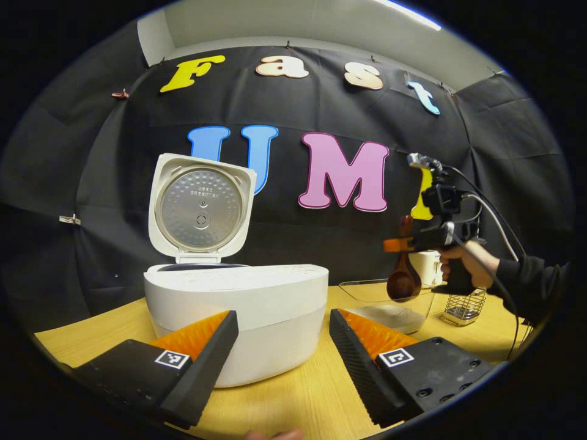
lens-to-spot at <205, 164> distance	37.6 cm
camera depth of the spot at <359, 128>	65.2 cm
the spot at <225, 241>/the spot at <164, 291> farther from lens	the spot at <225, 241>
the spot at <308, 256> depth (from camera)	70.9 cm
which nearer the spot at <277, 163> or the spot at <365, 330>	the spot at <365, 330>
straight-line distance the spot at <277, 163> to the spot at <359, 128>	36.4 cm
